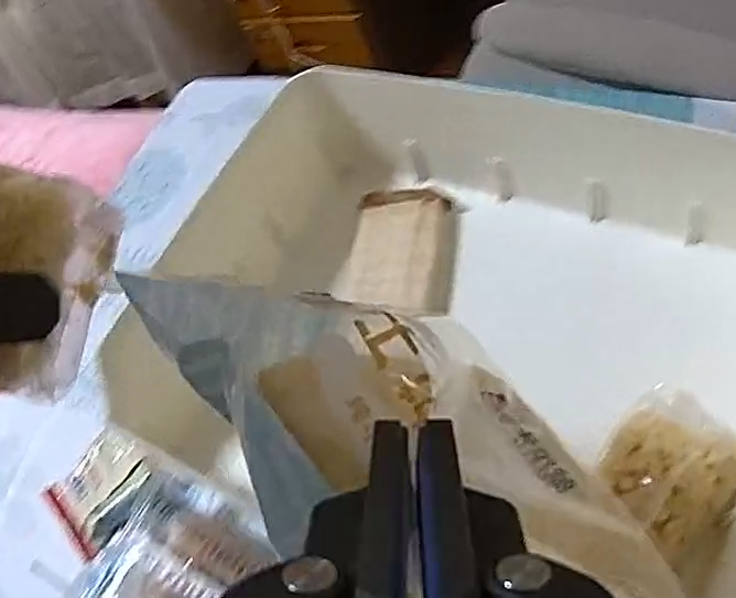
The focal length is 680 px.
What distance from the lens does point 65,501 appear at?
389mm

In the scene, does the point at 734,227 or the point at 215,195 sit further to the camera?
the point at 215,195

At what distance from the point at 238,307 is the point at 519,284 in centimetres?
25.3

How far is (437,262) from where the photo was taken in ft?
1.288

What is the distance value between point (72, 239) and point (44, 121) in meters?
0.882

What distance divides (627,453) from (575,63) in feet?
0.931

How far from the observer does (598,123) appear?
313 millimetres

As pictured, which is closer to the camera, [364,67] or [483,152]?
[483,152]

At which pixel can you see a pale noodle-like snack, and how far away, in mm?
(681, 461), 267 mm

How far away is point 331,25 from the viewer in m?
1.336

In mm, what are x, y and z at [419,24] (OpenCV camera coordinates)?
(112, -623, 1448)

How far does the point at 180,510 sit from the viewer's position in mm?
319

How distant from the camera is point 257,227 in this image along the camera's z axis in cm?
40.8

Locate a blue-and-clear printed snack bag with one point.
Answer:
[296,387]

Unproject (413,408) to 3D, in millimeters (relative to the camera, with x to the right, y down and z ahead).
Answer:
(9, 23, 141)

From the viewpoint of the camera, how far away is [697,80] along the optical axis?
0.405 metres

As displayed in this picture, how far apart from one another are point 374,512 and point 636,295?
29.0 centimetres

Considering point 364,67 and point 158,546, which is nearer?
point 158,546

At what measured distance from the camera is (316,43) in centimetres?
139.1
